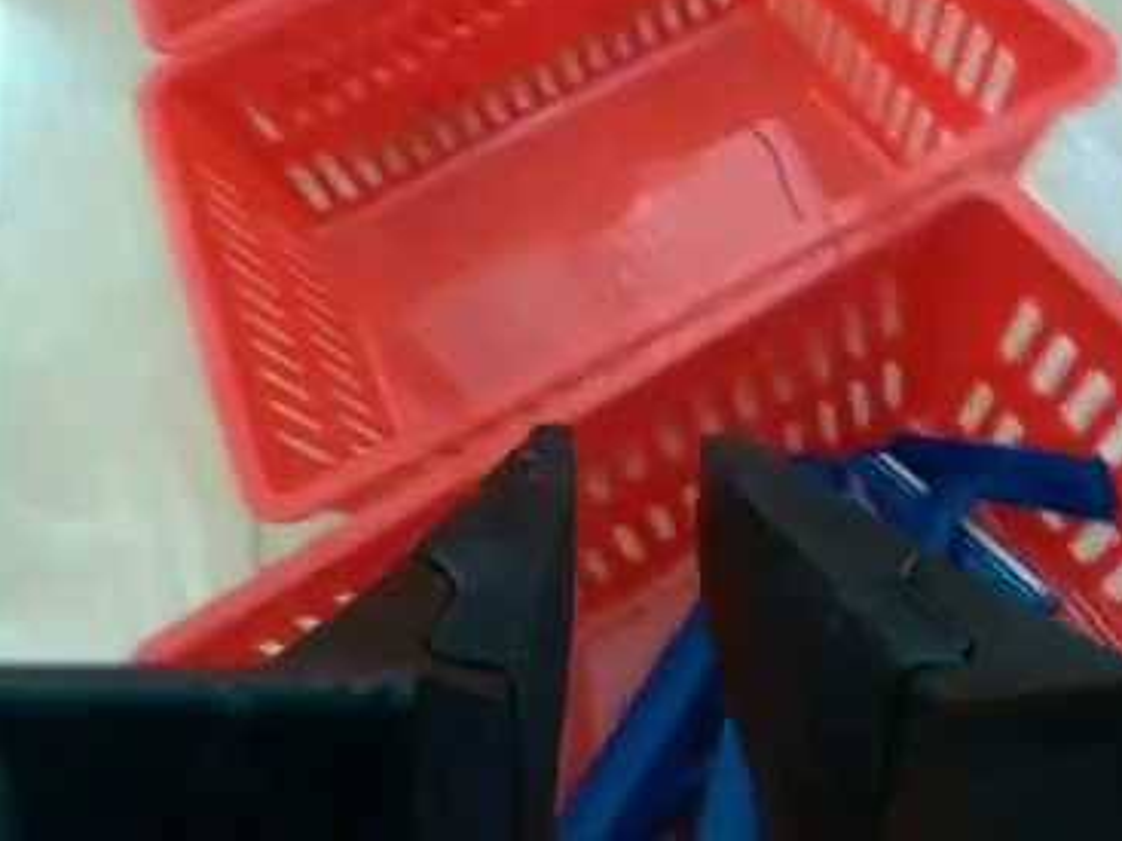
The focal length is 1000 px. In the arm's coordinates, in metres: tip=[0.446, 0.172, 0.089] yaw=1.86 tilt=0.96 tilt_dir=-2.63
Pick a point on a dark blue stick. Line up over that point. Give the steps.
Dark blue stick: at (943, 475)
Going straight down, the gripper lands at: (739, 644)
Offset right in the picture ≈ 0.039 m
Offset up in the picture ≈ 0.023 m
Picture right, in the arm's axes = (cos(yaw), sin(yaw)) = (cos(1.86), sin(1.86)) = (-0.285, 0.958)
Picture up, in the arm's axes = (-sin(yaw), cos(yaw)) = (-0.958, -0.285)
Move = offset right · picture right + offset up · picture up = 0.039 · (-0.285, 0.958) + 0.023 · (-0.958, -0.285) = (-0.033, 0.031) m
Goal = tip + move = (0.446, 0.172) + (-0.033, 0.031) = (0.413, 0.203) m
Length of the move = √((-0.033)² + 0.031²) = 0.045 m
Lined up before the move (within 0.02 m)? 0.045 ≥ 0.02, so no
